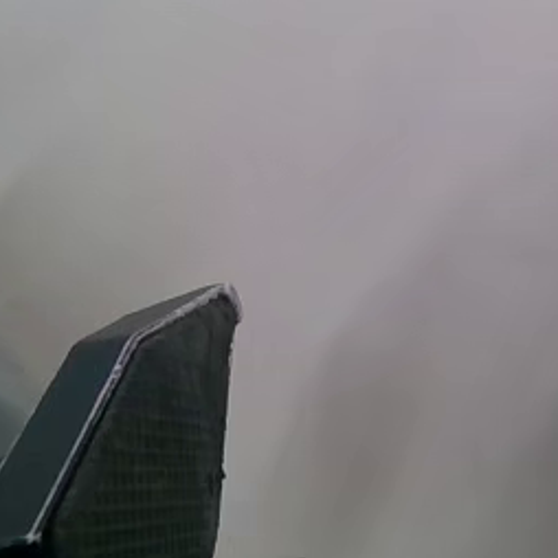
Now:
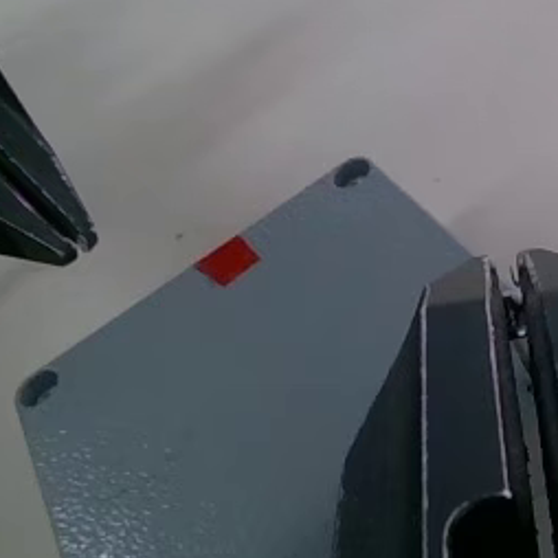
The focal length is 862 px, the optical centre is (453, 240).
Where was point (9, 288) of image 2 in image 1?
out of view
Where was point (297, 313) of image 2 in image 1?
out of view
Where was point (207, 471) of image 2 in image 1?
out of view
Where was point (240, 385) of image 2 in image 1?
out of view
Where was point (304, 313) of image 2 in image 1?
out of view
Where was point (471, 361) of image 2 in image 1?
on the gripper
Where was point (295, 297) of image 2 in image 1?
out of view
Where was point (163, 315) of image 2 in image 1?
out of view
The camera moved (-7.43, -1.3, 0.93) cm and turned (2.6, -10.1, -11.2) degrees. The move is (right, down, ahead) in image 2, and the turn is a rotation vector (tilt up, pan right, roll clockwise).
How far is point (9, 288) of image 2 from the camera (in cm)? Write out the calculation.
Same point in image 1: out of view, so can't triangulate
Depth ≈ 25.2 cm
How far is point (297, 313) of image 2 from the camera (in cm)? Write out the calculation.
Same point in image 1: out of view, so can't triangulate
Depth ≈ 13.6 cm
